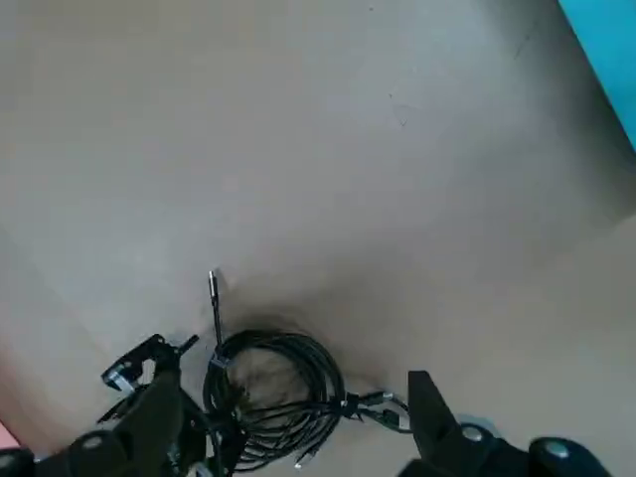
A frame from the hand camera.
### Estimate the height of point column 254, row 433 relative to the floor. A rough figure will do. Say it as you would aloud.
two centimetres

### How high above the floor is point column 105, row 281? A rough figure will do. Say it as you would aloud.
zero centimetres

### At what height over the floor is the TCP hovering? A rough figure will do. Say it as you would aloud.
twenty-six centimetres

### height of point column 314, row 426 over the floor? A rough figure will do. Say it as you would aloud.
two centimetres

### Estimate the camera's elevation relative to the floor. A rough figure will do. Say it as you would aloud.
forty centimetres

